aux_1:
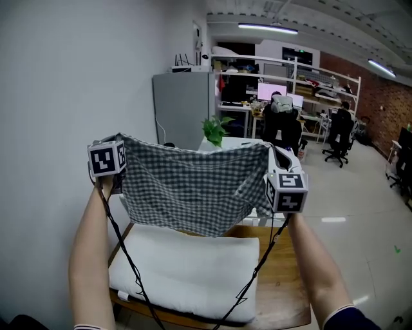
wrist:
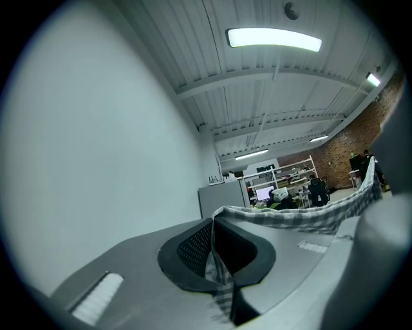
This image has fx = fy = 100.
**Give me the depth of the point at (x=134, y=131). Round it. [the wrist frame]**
0.4 m

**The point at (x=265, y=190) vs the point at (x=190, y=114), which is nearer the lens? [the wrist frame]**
the point at (x=190, y=114)

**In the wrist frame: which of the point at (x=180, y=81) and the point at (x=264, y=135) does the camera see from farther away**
the point at (x=264, y=135)

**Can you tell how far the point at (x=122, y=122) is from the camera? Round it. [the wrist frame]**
0.4 m

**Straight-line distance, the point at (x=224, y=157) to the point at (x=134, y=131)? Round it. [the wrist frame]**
3.7 m

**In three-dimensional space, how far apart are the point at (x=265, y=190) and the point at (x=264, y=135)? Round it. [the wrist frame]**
1.8 m

